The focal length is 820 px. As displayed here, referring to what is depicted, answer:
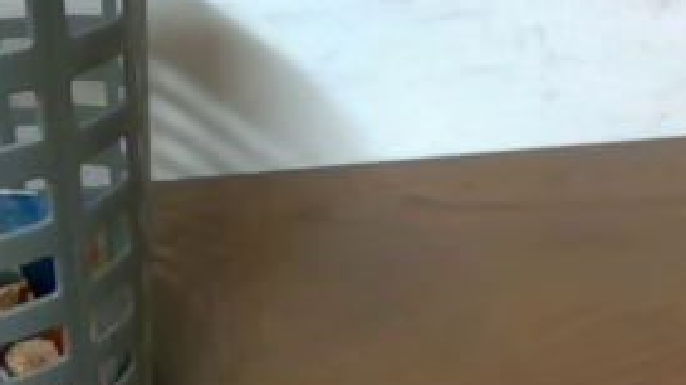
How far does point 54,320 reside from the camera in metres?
0.217

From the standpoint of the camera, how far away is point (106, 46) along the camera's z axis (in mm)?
206

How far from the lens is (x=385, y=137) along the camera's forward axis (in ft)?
2.093

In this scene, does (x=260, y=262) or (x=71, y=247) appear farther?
(x=260, y=262)

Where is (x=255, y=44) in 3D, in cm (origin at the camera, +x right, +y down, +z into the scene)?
(-6.3, -10.4, 58.8)

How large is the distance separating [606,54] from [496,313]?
0.911 ft

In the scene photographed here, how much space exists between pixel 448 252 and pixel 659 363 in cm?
14.7

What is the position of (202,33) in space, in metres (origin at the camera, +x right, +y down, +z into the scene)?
(-0.099, -0.110, 0.578)

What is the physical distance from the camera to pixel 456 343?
16.82 inches

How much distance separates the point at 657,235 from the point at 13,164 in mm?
445

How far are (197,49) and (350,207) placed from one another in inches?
6.13

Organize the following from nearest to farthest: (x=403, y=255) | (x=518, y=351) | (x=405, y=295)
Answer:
(x=518, y=351)
(x=405, y=295)
(x=403, y=255)

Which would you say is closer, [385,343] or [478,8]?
[385,343]

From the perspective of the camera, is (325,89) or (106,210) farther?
(325,89)

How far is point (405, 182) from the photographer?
61.2cm

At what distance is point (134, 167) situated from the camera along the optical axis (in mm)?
237

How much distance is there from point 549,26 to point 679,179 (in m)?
0.147

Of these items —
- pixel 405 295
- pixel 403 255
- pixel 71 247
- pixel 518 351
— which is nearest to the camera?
pixel 71 247

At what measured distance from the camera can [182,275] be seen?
1.611 ft

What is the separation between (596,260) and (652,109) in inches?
8.42

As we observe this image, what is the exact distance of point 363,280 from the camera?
484mm

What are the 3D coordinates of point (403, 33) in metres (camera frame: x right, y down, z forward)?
(0.042, -0.113, 0.604)

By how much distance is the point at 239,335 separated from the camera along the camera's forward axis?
432 millimetres
